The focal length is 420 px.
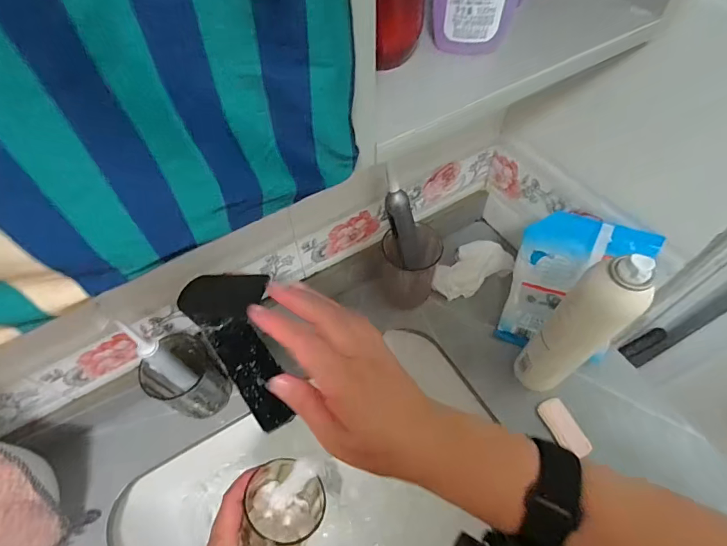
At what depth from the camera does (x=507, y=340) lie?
0.536 m

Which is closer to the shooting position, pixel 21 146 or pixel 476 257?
pixel 21 146

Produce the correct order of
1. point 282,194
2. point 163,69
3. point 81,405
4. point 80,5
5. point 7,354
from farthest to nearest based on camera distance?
point 81,405 > point 7,354 > point 282,194 > point 163,69 > point 80,5

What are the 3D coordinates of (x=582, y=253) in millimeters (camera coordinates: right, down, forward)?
(232, -20, 459)

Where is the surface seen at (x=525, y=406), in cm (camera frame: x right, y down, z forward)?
(18.9, 15.8, 49.7)

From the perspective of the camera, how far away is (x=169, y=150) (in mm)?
162

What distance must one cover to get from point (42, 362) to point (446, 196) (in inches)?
19.61

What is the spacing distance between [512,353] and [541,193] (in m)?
0.199

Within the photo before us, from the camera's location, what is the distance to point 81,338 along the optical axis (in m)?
0.407

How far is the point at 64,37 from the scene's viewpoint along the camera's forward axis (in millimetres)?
127

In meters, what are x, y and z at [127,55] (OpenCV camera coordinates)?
(-0.081, -0.074, 0.142)

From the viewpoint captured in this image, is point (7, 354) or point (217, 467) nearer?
point (7, 354)

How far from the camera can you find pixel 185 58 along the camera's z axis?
0.503 ft

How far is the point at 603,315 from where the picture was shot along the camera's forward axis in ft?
1.207

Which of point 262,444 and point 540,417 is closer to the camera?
point 540,417

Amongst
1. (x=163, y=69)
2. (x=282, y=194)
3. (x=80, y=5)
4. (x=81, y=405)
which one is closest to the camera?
(x=80, y=5)

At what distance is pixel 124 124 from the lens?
14.7 centimetres

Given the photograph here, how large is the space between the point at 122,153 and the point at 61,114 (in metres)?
0.022

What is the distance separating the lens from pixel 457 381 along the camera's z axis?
20.66 inches

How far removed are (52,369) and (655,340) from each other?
2.792 feet

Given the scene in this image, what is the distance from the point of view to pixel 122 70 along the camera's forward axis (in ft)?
0.465

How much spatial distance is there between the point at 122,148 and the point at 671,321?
2.586 ft

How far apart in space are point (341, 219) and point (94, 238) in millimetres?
337
